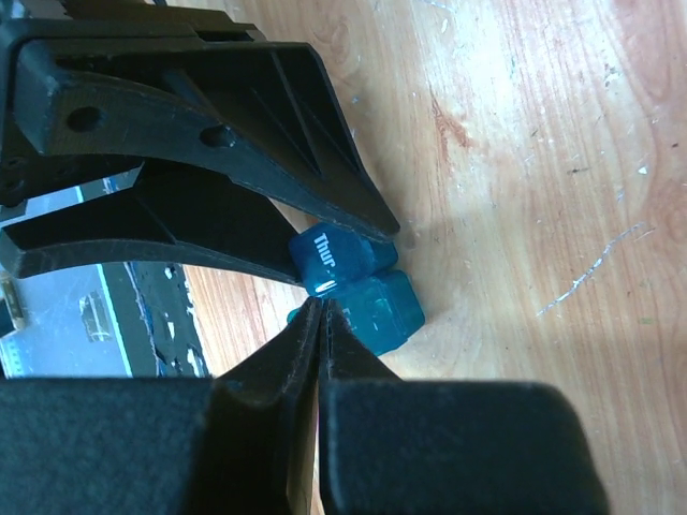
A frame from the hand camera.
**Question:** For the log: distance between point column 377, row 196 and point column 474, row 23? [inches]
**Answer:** 2.7

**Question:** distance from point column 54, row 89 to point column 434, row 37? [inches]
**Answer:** 4.9

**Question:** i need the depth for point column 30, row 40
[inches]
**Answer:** 3.3

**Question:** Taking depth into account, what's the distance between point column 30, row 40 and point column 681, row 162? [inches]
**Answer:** 6.5

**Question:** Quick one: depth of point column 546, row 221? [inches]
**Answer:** 5.6

